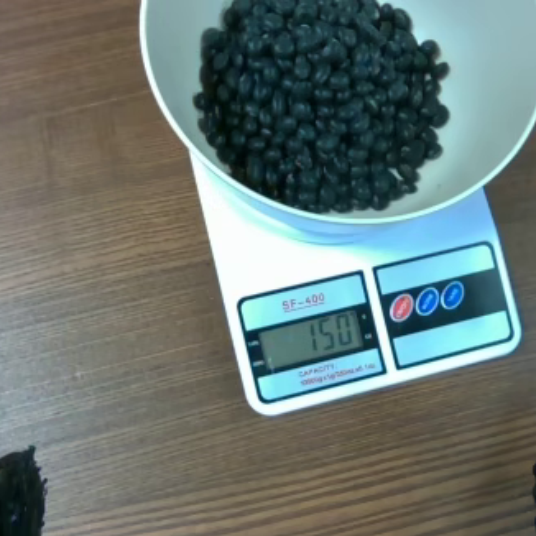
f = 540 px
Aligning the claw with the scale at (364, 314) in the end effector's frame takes 3.2 centimeters right and 5.9 centimeters down.
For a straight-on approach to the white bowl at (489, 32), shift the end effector 8.9 centimeters right and 7.5 centimeters up.
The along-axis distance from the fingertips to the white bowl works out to 21.3 centimeters.
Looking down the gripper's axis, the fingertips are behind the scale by 17.6 centimeters.
